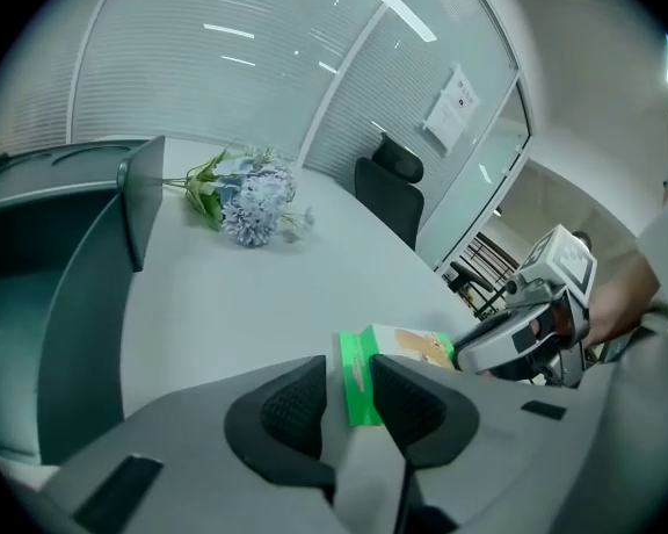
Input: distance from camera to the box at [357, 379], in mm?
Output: About 115 mm.
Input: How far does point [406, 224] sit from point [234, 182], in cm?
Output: About 92.7 cm.
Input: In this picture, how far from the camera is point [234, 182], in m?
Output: About 0.147 m.
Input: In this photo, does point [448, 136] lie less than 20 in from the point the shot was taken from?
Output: No.
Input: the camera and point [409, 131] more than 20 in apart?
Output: Yes.
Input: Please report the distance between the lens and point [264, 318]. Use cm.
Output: About 12.9 cm.
